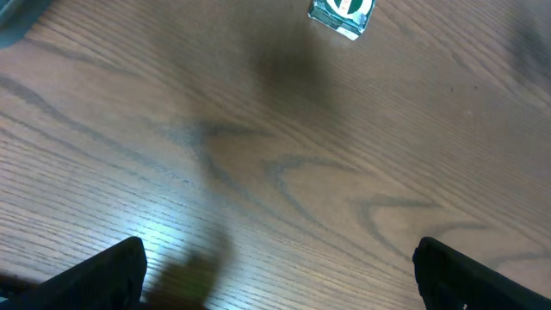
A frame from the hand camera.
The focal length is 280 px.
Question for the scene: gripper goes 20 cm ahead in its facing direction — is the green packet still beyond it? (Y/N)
Y
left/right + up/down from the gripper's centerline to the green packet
Right 6.9 cm / up 7.7 cm
